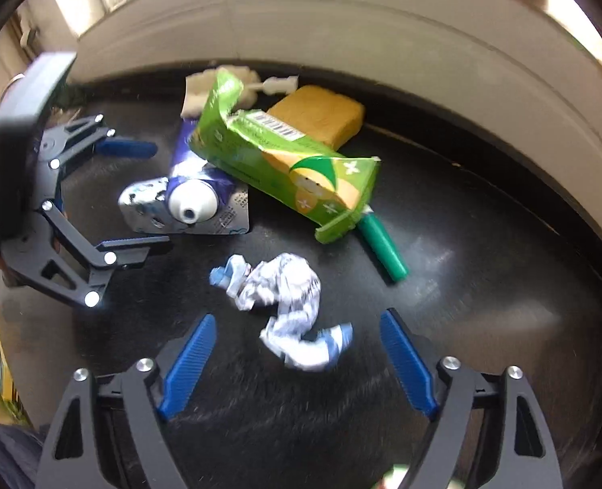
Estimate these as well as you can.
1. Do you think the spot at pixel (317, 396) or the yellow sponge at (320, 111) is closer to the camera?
spot at pixel (317, 396)
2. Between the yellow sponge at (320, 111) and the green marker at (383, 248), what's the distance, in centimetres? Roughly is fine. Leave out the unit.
12
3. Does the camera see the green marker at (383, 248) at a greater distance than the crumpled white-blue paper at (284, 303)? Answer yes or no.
Yes
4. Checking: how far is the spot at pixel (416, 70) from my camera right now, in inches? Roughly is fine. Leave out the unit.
6
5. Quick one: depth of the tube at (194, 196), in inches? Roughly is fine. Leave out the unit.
5
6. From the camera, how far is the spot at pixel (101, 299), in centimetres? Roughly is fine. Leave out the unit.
10
